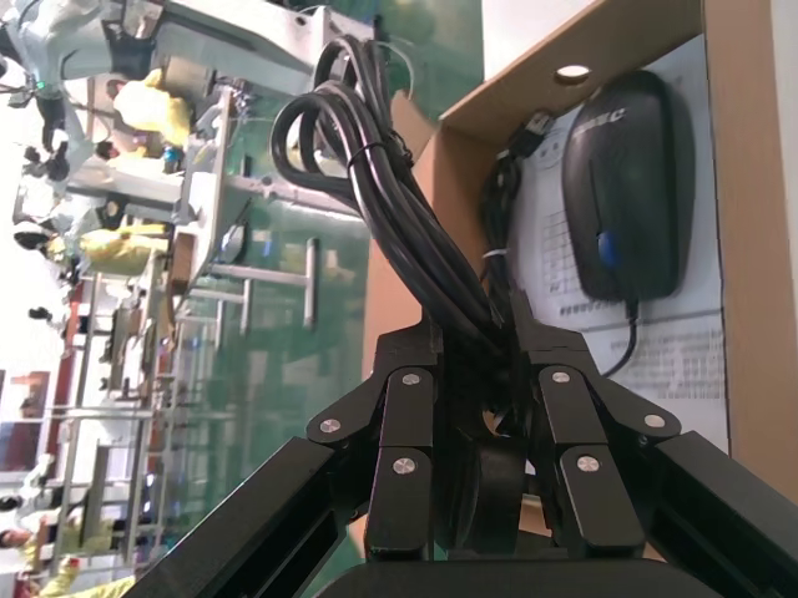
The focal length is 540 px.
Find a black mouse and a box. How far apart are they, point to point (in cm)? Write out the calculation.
Black mouse: at (627, 162), depth ≈ 22.9 cm
Box: at (624, 31), depth ≈ 24.7 cm
Gap across the image ≈ 6.5 cm
Depth gap = 24.7 - 22.9 = 1.8 cm
Total distance = √(gap across the image² + depth gap²) = √(6.5² + 1.8²) = 6.7 cm
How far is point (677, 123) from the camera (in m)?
0.242
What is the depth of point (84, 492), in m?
5.354
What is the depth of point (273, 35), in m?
2.133
